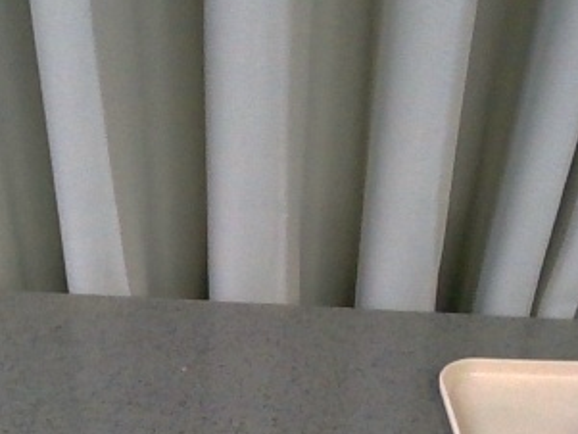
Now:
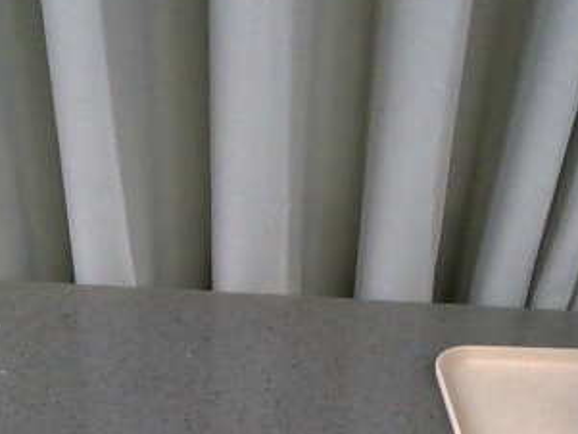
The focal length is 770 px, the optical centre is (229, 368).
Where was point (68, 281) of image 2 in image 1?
[60, 290]
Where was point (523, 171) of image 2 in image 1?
[529, 177]
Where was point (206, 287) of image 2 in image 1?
[202, 296]
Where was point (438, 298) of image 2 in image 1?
[441, 307]
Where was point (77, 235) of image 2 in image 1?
[69, 243]
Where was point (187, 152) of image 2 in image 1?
[182, 158]
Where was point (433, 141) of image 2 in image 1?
[435, 146]
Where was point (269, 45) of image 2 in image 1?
[266, 47]
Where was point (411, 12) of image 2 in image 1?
[414, 13]
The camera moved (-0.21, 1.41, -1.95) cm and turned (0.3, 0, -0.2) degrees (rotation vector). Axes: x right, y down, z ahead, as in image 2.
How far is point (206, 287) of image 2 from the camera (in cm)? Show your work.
Same point in image 1: (202, 296)
Lens distortion: small
Corrected for the turn = (202, 296) rotated by (-0.3, 0, 0.2) degrees = (202, 300)
Parallax in y = 300 − 287 = 13 px
Pixels from centre = 300 − 368 = -68 px
Depth = (focal length × move down − pixels from centre × move ahead) ÷ parallax = (770 × 1.41 − (-68) × (-1.95)) ÷ 13 = (1085.7 − 132.6) ÷ 13 = 953.1 ÷ 13 = 73.3 cm
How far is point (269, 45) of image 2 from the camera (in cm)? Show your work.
Same point in image 1: (266, 47)
Lens distortion: small
Corrected for the turn = (266, 47) rotated by (-0.3, 0, 0.2) degrees = (267, 52)
Parallax in y = 52 − 45 = 7 px, too small to triangulate
Estimated depth ≈ 57.4 cm
